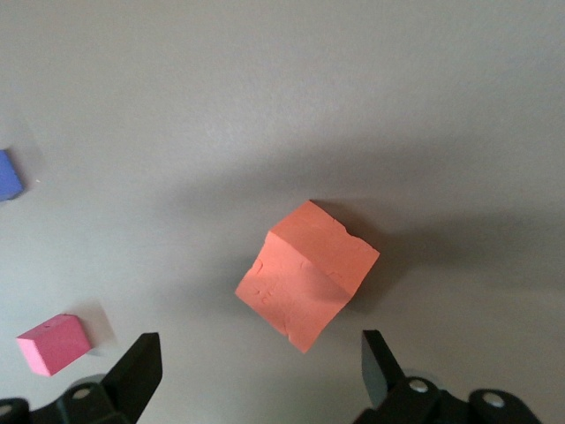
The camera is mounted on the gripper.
> If a robot that mixes up left and right were told to grab the one on the right in this view, which of the purple-blue cube at (11, 185) or the block at (311, 267) would it grab?
the purple-blue cube
> If things can only be pushed rightward in the camera's view, which of the block at (311, 267) or the purple-blue cube at (11, 185) should be pushed to widen the gap between them?
the block
> Would a student be correct in claiming the camera is closer to the purple-blue cube at (11, 185) than to the block at (311, 267)?
no
> First claim: the block at (311, 267) is closer to the camera than the purple-blue cube at (11, 185). Second claim: the purple-blue cube at (11, 185) is closer to the camera than the block at (311, 267). Which should be rejected, the second claim or the first claim?
the second claim
